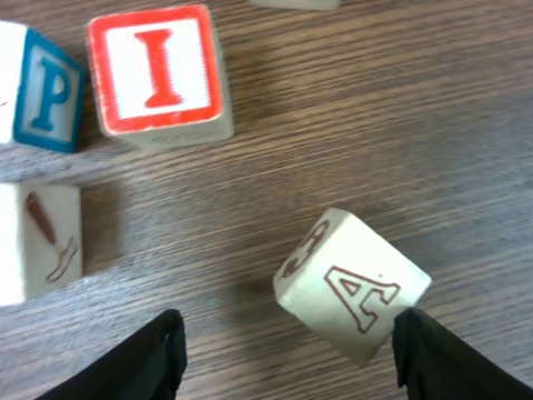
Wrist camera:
**Question:** Are my finger tips less than 9.1 inches off from the blue-marked cube at pixel column 11, row 79? Write 1 for yes and 0 for no.
**Answer:** 1

